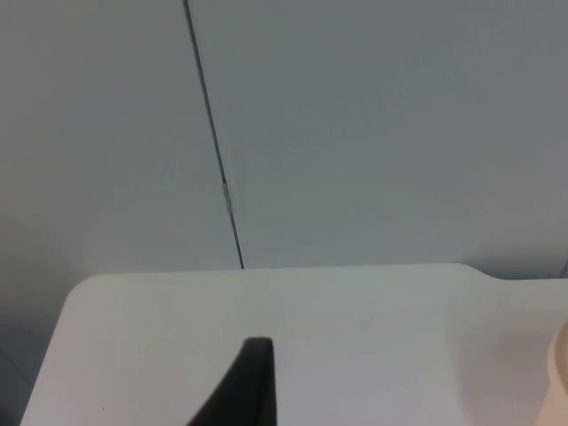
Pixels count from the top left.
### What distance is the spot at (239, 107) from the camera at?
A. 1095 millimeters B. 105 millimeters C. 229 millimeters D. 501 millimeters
D

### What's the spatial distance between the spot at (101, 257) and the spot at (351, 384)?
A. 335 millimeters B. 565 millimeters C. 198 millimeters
A

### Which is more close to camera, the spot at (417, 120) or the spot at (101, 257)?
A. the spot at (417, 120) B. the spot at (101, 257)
A

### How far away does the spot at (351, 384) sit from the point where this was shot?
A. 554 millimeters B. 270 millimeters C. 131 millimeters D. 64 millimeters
A

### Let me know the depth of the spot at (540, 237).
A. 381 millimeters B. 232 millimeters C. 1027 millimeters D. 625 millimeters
D

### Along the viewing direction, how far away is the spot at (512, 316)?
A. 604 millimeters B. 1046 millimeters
A

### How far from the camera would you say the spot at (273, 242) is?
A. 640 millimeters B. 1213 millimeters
A

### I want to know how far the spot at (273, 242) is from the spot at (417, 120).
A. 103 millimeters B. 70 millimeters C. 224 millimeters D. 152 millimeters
C

